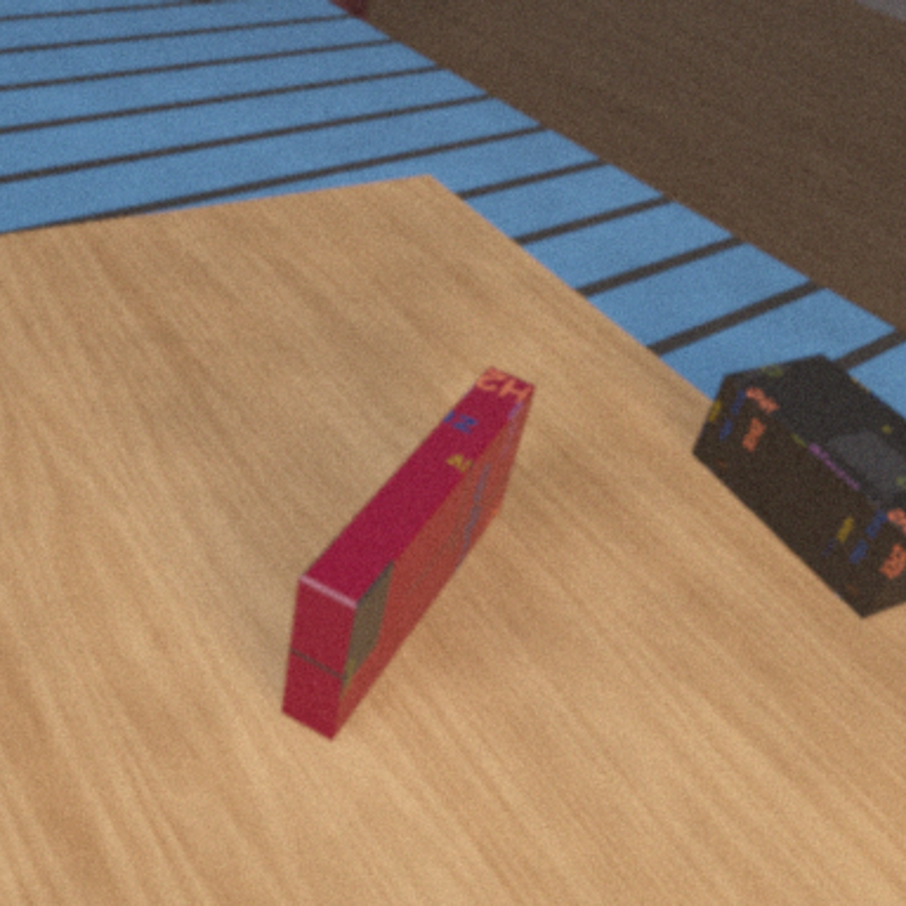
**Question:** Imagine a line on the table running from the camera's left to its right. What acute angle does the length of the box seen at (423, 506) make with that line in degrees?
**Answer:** 64

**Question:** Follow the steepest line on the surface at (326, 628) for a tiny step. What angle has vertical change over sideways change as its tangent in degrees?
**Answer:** 90

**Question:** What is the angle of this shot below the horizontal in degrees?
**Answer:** 38

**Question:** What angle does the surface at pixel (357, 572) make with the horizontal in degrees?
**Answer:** 0

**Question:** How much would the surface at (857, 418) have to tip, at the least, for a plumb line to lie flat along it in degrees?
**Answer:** 90

